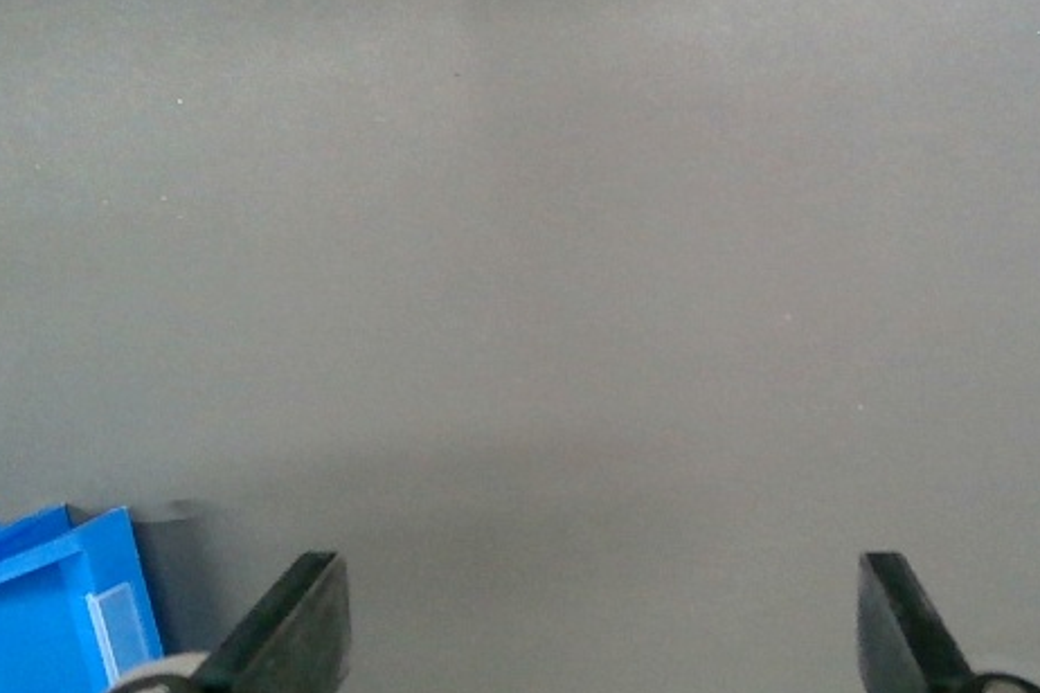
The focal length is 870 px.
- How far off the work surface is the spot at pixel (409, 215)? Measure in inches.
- 0.0 inches
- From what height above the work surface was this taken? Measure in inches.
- 24.3 inches
